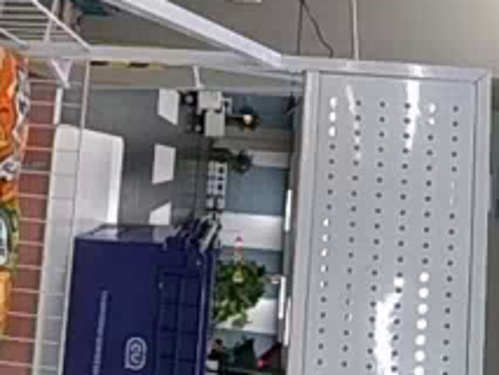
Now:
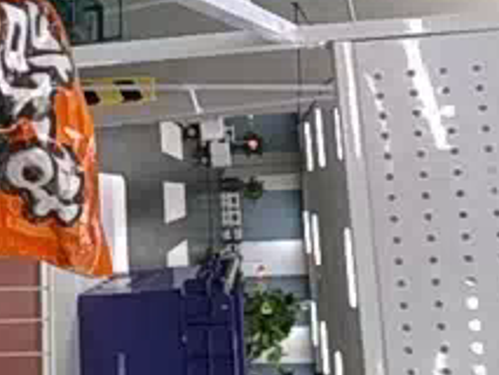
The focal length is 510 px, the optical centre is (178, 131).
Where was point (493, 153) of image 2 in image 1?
[407, 170]
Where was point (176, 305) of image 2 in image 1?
[156, 257]
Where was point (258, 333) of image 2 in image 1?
[227, 300]
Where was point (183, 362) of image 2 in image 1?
[157, 304]
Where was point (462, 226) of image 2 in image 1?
[376, 218]
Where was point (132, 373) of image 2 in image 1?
[112, 309]
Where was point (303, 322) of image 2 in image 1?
[271, 295]
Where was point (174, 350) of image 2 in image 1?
[150, 294]
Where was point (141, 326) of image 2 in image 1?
[125, 271]
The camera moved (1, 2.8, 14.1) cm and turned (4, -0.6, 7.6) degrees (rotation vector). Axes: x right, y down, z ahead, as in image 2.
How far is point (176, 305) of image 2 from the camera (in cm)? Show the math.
Same point in image 1: (156, 257)
Lens distortion: small
Corrected for the turn = (156, 257) rotated by (-4, 0.6, -7.6) degrees = (181, 297)
Shift in y = 297 - 305 = -8 px, too small to triangulate
Depth by eye ~ 101.2 cm
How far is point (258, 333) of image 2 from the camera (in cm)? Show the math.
Same point in image 1: (227, 300)
Lens distortion: small
Corrected for the turn = (227, 300) rotated by (-4, 0.6, -7.6) degrees = (259, 332)
Shift in x = 259 - 258 = 1 px, too small to triangulate
Depth by eye ~ 849.2 cm
